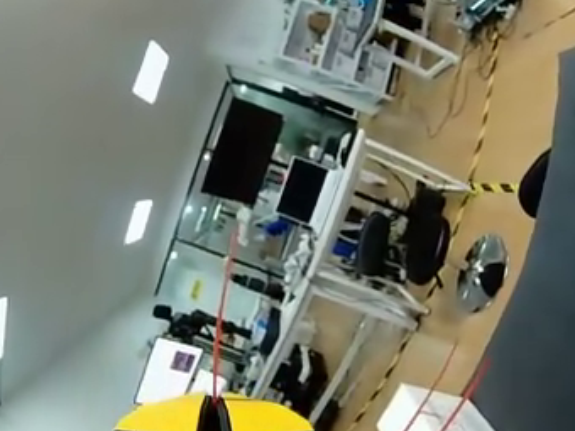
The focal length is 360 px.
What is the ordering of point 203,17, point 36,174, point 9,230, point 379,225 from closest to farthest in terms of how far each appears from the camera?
point 379,225 → point 9,230 → point 36,174 → point 203,17

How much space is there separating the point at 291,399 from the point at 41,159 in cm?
285.7

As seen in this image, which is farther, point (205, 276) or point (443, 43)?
point (205, 276)

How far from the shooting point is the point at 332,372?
9.743ft

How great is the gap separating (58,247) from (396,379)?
287.7 cm

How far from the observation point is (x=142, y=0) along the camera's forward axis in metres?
2.532

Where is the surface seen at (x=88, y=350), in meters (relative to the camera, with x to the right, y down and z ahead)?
(-2.382, 1.661, 3.642)

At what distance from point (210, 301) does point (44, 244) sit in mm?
3576

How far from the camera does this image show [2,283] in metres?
1.927

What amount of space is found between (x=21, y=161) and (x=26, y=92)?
1.562 feet

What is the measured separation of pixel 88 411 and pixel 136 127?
2.985 m

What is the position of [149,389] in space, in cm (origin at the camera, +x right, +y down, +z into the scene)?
(-96.8, 127.9, 224.3)

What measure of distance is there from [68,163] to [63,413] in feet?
7.608

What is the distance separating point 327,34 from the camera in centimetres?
404.1

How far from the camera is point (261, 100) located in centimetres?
582.0

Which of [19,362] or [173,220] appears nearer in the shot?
[19,362]

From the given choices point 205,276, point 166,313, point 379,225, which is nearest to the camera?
point 379,225

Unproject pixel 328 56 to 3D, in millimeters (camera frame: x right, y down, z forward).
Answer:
(586, -1976, 4154)

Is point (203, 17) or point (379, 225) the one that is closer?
point (379, 225)

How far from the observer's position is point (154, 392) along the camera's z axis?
225.6 cm

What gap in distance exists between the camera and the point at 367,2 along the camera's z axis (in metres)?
2.528

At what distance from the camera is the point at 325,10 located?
405.2cm

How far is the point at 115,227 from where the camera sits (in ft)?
12.482
